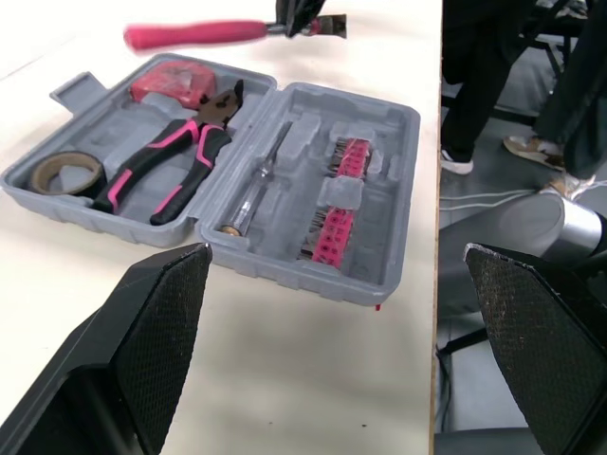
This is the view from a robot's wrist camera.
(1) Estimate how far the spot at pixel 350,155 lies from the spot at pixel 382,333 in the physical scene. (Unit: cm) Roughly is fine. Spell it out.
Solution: fourteen centimetres
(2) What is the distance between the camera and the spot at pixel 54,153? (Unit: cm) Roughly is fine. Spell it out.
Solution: twenty-five centimetres
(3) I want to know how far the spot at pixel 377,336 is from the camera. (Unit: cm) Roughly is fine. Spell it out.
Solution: twenty centimetres
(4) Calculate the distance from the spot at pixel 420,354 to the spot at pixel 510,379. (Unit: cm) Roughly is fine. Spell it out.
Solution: twelve centimetres
